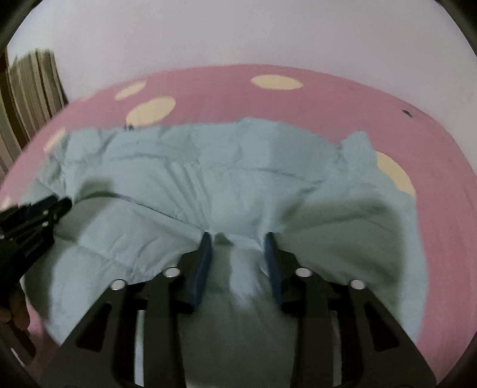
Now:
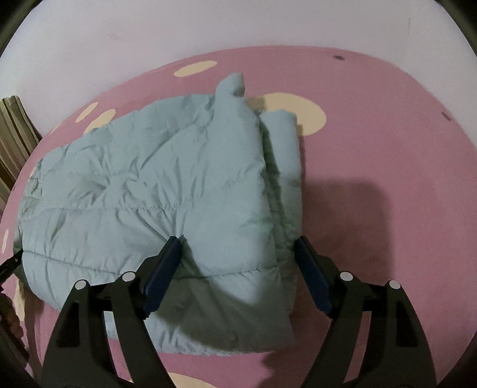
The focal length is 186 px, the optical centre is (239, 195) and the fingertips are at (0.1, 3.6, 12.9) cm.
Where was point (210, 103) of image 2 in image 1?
[337, 159]
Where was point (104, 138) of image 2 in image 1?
[185, 147]
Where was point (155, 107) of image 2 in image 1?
[278, 134]
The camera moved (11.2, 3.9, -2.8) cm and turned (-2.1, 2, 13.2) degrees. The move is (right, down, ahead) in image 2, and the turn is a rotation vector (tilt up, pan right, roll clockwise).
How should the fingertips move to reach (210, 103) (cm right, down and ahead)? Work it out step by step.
Match in image 1: (337, 159)
Lens distortion: too large to triangulate
Estimated depth ~ 18.2 cm
Right of the camera ~ -3.2 cm
Down from the camera ~ -9.9 cm
From the fingertips = (right, down, depth) - fingertips = (-3.2, -9.9, 18.2) - (0.1, 3.6, 12.9) = (-3.3, -13.5, 5.3) cm
Between the fingers? no
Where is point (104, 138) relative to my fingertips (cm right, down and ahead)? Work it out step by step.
Match in image 1: (185, 147)
Lens distortion: too large to triangulate
Estimated depth ~ 18.7 cm
Right of the camera ~ -17.7 cm
Down from the camera ~ -7.4 cm
From the fingertips = (right, down, depth) - fingertips = (-17.7, -7.4, 18.7) - (0.1, 3.6, 12.9) = (-17.8, -11.0, 5.8) cm
Between the fingers? no
